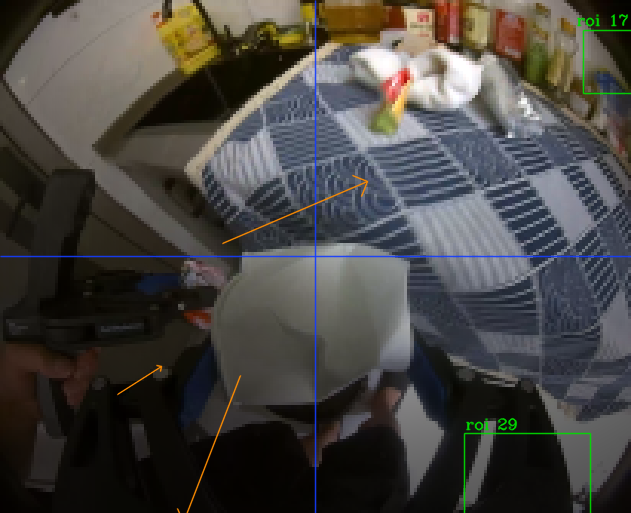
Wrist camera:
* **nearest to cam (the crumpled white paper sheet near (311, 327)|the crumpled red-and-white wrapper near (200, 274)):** the crumpled white paper sheet
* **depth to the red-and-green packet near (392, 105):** 0.168 meters
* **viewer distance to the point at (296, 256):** 0.111 meters
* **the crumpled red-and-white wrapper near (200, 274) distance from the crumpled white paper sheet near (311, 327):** 0.137 meters
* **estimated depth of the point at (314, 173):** 0.191 meters
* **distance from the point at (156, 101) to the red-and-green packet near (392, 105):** 0.630 meters
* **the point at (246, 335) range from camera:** 0.095 meters
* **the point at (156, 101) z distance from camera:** 0.440 meters
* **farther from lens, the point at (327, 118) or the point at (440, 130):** the point at (327, 118)
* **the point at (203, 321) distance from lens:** 0.180 meters
